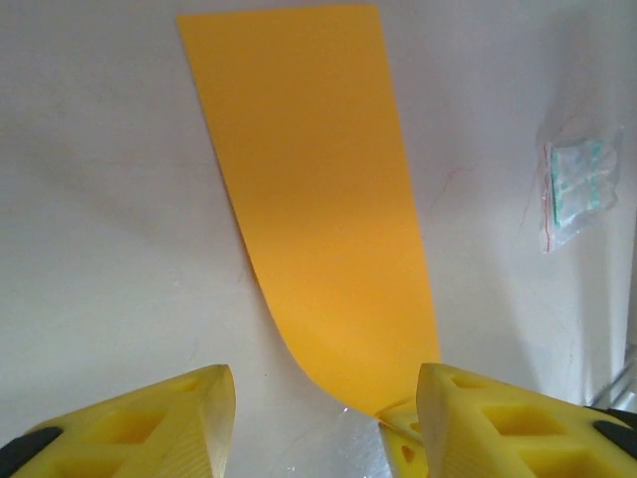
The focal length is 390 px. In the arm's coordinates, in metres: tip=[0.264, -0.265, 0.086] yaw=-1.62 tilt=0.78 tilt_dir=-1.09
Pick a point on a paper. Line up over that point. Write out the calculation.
Paper: at (293, 82)
Where the gripper would land: (204, 319)
Error right in the picture ≈ 0.039 m
Error up in the picture ≈ 0.093 m
Picture right, in the arm's axes = (cos(yaw), sin(yaw)) = (cos(-1.62), sin(-1.62)) = (-0.049, -0.999)
Picture up, in the arm's axes = (-sin(yaw), cos(yaw)) = (0.999, -0.049)
Move = error right × picture right + error up × picture up = 0.039 × (-0.049, -0.999) + 0.093 × (0.999, -0.049) = (0.091, -0.044) m
Target = tip + move = (0.264, -0.265) + (0.091, -0.044) = (0.355, -0.309) m
Length of the move = √(0.091² + (-0.044)²) = 0.101 m
Lined up already (within 0.02 m)? 0.101 ≥ 0.02, so no
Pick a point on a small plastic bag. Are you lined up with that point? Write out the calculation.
Small plastic bag: at (578, 168)
Where the gripper would land: (204, 319)
Error right in the picture ≈ 0.341 m
Error up in the picture ≈ 0.071 m
Picture right, in the arm's axes = (cos(yaw), sin(yaw)) = (cos(-1.62), sin(-1.62)) = (-0.049, -0.999)
Picture up, in the arm's axes = (-sin(yaw), cos(yaw)) = (0.999, -0.049)
Move = error right × picture right + error up × picture up = 0.341 × (-0.049, -0.999) + 0.071 × (0.999, -0.049) = (0.054, -0.344) m
Target = tip + move = (0.264, -0.265) + (0.054, -0.344) = (0.318, -0.609) m
Length of the move = √(0.054² + (-0.344)²) = 0.348 m
Lined up (within 0.02 m)? 0.348 ≥ 0.02, so no
